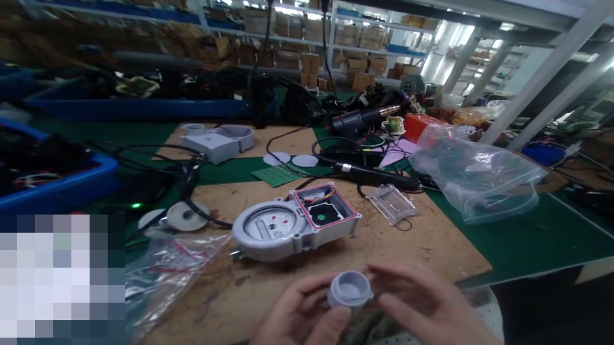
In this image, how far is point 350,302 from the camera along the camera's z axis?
0.588 ft

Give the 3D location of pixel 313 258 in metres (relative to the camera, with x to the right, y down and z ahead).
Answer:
(0.013, 0.170, 0.328)

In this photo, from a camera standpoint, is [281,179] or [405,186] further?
[281,179]

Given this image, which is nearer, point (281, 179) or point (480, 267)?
point (480, 267)

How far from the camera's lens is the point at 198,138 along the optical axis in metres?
0.552

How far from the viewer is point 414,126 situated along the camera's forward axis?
655 mm

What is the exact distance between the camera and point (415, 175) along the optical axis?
49.5 centimetres

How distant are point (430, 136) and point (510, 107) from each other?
0.250m

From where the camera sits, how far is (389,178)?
425mm

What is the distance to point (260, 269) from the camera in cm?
32.2

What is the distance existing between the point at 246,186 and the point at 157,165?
0.191 m

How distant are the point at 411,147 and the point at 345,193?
1.145 ft

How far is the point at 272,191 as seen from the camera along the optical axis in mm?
458

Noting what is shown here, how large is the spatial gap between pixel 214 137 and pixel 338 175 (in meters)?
0.321

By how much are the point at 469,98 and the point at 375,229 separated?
34.98 inches

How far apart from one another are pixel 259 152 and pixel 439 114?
2.284 feet

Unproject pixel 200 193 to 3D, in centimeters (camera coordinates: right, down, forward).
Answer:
(-19.4, 5.1, 46.8)

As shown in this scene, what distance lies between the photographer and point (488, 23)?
0.486 meters

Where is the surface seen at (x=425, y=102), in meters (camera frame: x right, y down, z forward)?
(0.612, -0.485, 0.952)

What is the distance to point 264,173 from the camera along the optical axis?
519 mm

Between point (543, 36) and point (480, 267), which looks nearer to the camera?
point (480, 267)
